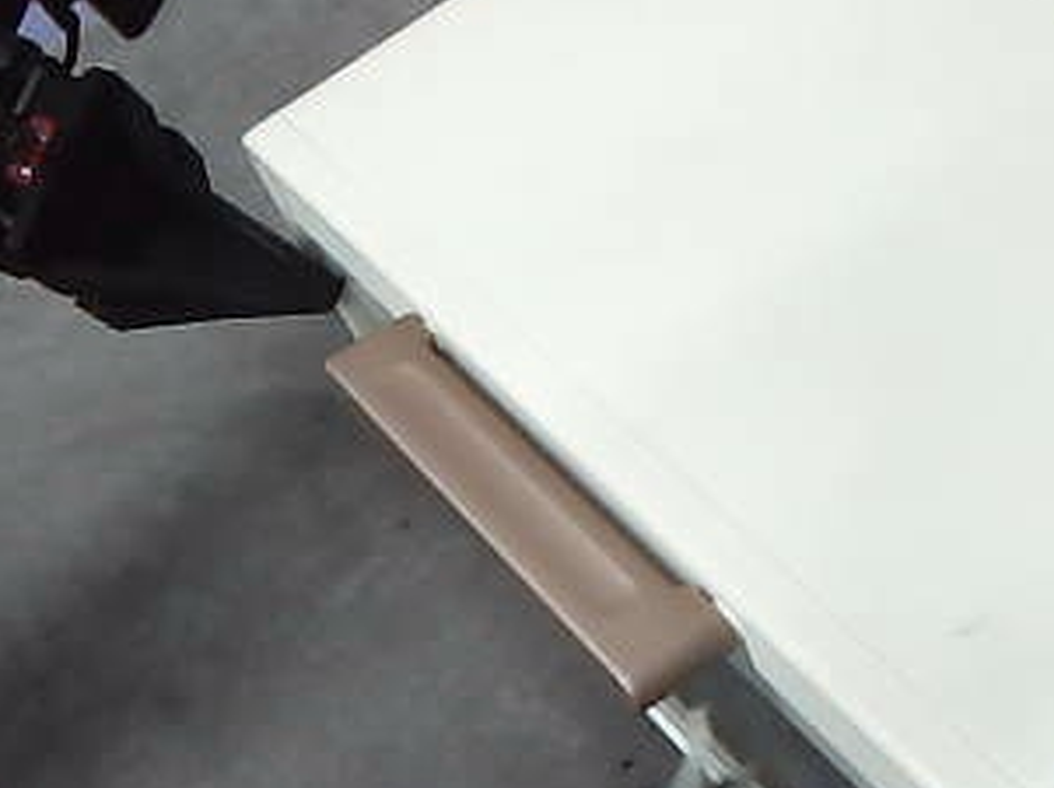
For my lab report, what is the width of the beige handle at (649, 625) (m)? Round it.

0.02 m

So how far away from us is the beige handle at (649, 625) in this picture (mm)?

327 mm

